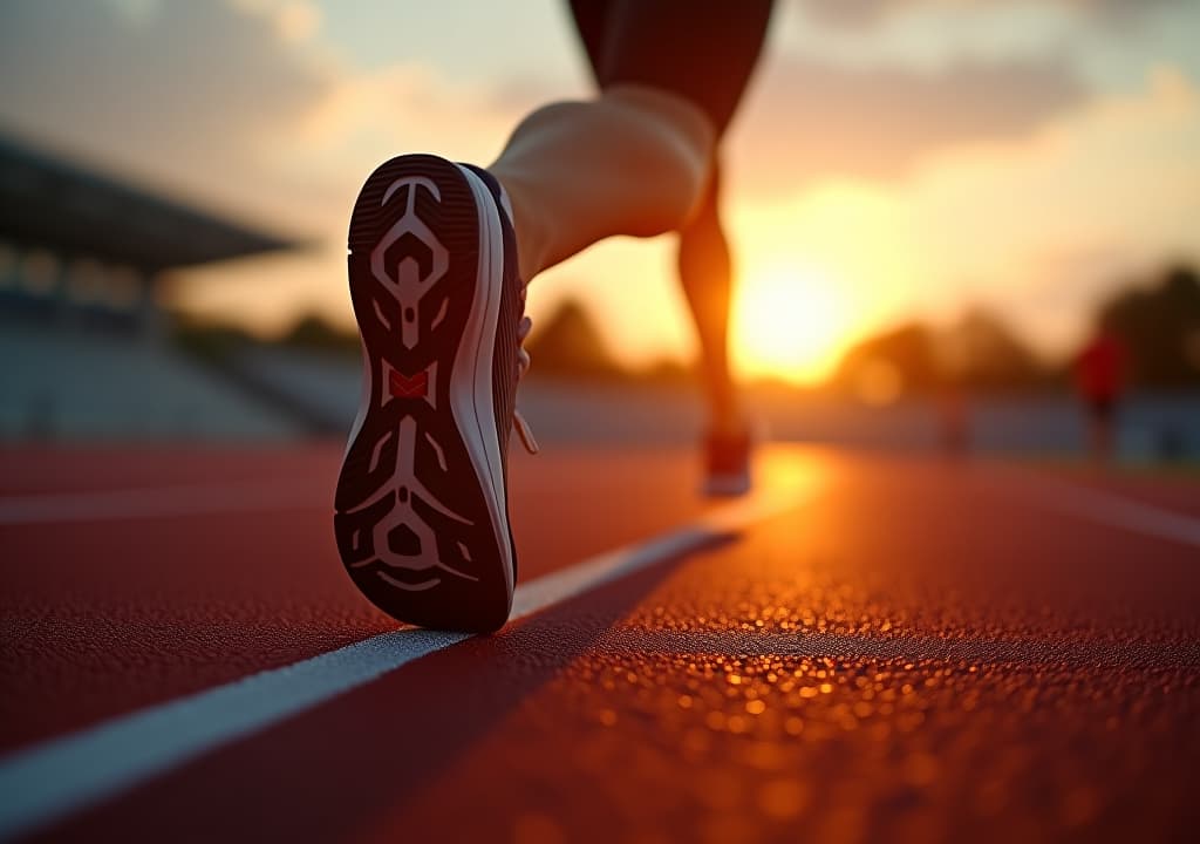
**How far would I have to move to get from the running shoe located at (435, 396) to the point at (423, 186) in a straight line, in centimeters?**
12.3 cm

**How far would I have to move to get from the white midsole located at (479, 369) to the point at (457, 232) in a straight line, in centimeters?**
8.1 cm

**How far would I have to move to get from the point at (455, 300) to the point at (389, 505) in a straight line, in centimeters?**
12.4 cm

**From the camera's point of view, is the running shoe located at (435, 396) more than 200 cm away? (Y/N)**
N

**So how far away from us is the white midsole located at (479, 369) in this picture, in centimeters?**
82.7 cm

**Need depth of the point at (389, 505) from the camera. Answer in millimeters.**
798 mm

